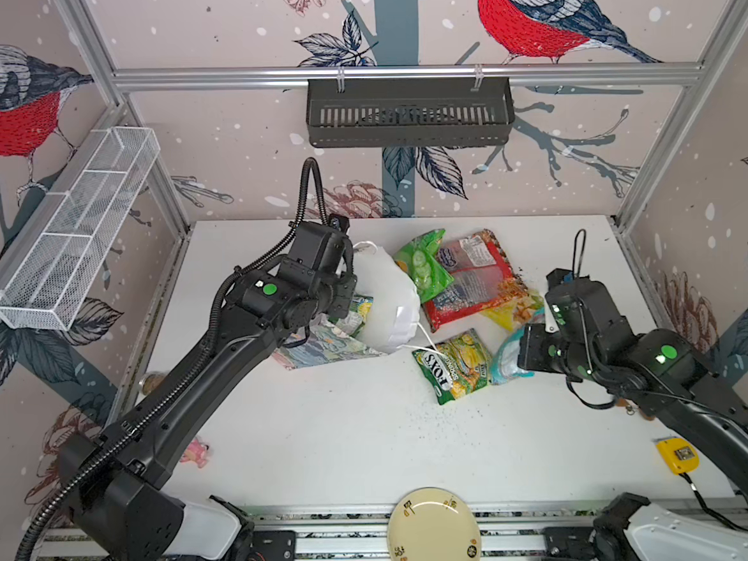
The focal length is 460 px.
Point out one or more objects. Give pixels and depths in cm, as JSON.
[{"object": "small pink toy figure", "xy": [196, 453], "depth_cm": 83.2}]
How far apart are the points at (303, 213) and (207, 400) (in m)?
0.25
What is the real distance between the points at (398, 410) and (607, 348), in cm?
48.2
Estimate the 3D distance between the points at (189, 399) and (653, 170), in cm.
114.4
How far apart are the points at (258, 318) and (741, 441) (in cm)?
48.8
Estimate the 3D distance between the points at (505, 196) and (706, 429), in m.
0.85
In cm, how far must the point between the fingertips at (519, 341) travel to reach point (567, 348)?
15.4
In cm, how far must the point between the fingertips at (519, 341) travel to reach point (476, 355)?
20.9
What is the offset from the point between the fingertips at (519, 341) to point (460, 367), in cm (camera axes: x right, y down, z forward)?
-6.4, 8.4, 18.3
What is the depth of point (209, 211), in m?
1.25
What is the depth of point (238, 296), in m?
0.52
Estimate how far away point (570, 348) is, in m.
0.59
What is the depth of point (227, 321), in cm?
49.7
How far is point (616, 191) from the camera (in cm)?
120.8
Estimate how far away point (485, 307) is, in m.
1.01
